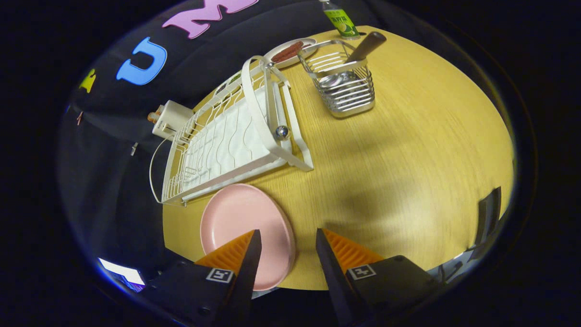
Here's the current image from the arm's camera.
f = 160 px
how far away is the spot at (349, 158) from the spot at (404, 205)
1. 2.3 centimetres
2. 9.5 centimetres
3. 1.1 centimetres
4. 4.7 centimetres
2

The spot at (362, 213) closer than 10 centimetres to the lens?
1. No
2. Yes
1

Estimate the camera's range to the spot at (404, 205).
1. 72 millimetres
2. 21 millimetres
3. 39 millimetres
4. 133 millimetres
4

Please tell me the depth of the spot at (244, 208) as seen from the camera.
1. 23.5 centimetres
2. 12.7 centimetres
1

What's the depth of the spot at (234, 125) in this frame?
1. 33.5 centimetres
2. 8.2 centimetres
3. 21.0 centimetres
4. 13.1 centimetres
1

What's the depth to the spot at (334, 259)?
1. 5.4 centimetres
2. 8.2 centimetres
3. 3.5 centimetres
2

